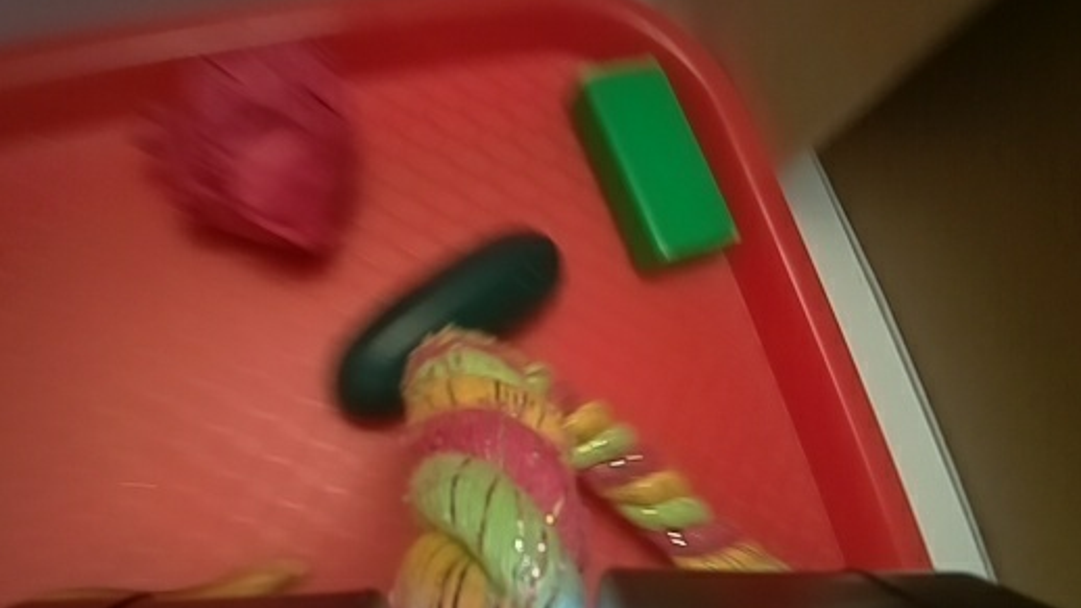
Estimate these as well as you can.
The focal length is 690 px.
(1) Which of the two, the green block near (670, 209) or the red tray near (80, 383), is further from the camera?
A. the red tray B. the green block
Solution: B.
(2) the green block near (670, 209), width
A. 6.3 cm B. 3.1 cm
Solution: B.
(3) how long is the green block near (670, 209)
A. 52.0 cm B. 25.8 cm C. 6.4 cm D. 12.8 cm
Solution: C.
